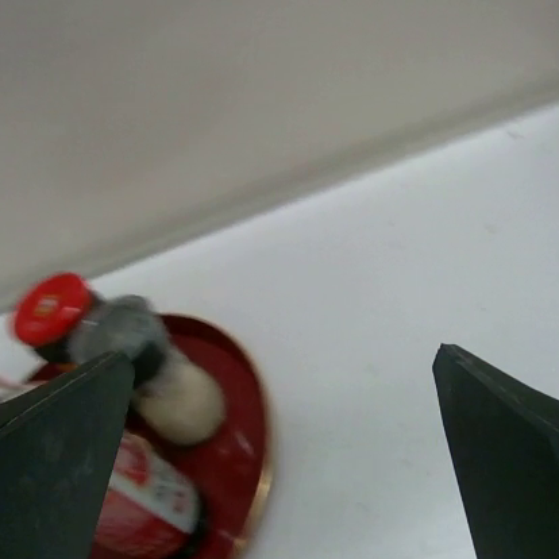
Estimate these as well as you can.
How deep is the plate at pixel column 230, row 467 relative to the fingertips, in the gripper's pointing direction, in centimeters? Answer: 8.2 cm
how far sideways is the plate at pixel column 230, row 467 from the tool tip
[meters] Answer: 0.049 m left
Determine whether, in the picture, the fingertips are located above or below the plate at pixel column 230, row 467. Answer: above
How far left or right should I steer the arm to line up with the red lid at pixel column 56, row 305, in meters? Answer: 0.176 m left
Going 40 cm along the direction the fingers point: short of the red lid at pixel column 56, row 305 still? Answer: no
